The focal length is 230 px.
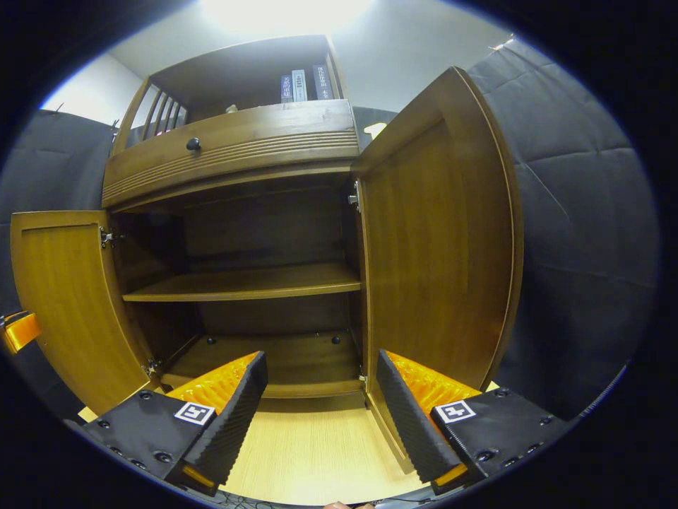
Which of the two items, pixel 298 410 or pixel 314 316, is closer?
pixel 298 410

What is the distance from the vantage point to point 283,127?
321 millimetres

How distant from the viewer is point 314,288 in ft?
1.236

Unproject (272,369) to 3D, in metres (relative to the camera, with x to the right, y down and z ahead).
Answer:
(-0.176, 0.359, 0.530)

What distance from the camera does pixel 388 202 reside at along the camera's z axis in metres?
0.242

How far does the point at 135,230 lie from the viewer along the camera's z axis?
0.404m

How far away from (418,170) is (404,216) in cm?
5.6

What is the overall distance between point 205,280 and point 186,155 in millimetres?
343

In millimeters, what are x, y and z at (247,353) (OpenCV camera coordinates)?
(-283, 356, 609)

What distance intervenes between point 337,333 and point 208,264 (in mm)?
525

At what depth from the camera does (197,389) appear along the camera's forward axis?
79 mm

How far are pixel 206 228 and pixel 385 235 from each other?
64.1 centimetres

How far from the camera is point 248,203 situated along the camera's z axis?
672mm

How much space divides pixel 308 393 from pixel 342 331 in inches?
13.90

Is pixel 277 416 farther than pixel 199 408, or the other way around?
pixel 277 416

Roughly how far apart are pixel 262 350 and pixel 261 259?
33.8 centimetres

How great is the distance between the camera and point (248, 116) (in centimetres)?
31.0

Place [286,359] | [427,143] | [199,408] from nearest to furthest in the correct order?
[199,408]
[427,143]
[286,359]

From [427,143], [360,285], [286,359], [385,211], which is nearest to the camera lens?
[427,143]

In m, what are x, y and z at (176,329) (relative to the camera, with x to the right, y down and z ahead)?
(-0.519, 0.273, 0.558)

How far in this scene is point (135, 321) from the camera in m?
0.367

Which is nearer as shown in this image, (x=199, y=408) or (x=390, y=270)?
(x=199, y=408)

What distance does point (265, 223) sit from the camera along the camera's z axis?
0.687 m
